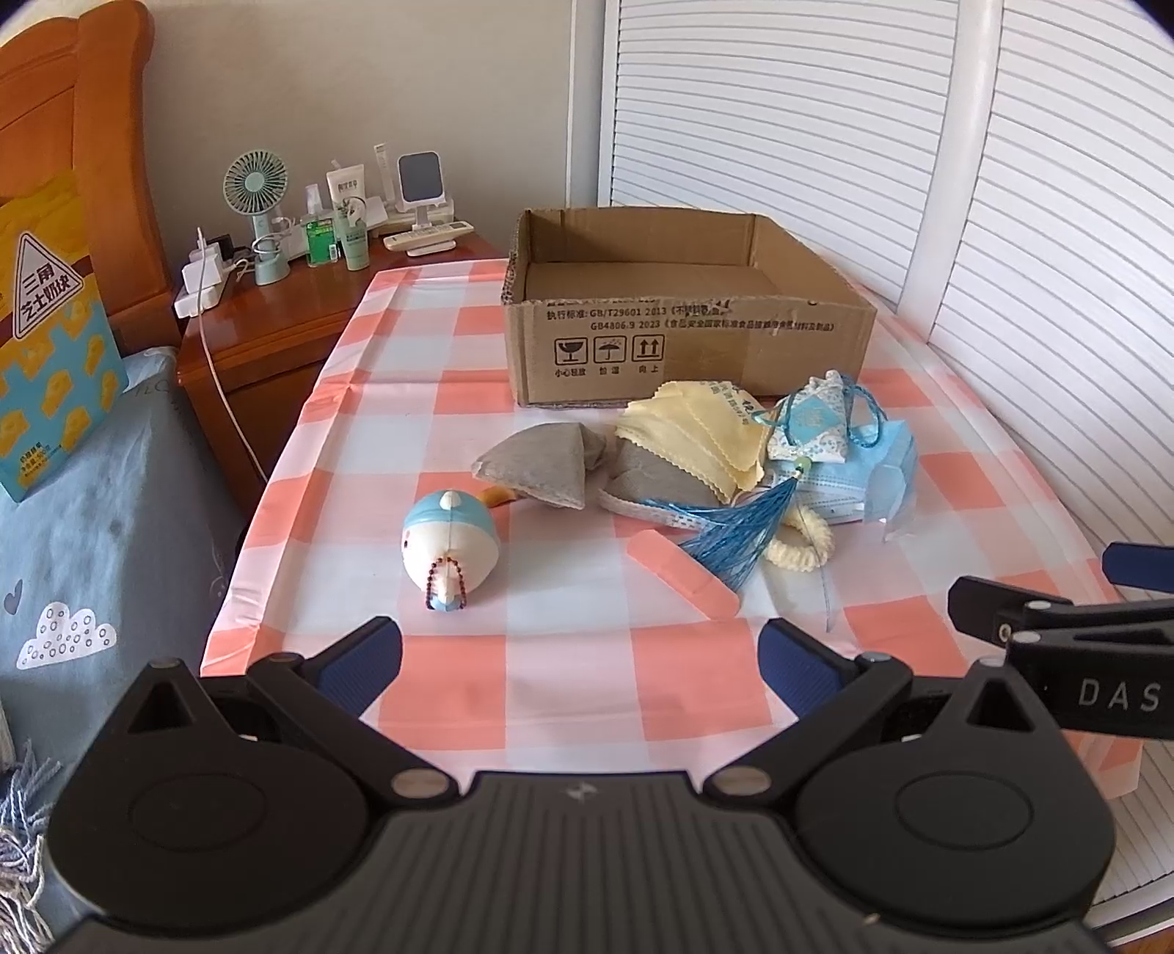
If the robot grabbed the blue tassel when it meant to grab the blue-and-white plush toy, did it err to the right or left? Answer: Right.
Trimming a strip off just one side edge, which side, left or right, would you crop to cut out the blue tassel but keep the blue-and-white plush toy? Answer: Right.
